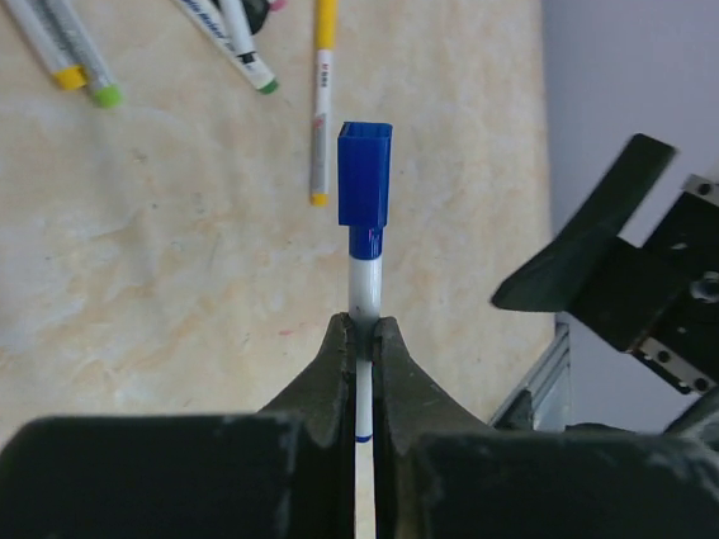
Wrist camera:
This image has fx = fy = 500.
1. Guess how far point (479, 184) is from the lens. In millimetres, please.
Approximately 532 mm
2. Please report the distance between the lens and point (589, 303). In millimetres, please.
Approximately 266 mm
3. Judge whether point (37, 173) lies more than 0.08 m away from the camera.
Yes
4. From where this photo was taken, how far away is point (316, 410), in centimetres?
Approximately 8.1 cm
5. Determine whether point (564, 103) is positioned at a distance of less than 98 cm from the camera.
Yes
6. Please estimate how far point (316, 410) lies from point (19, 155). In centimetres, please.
Approximately 17.9 cm
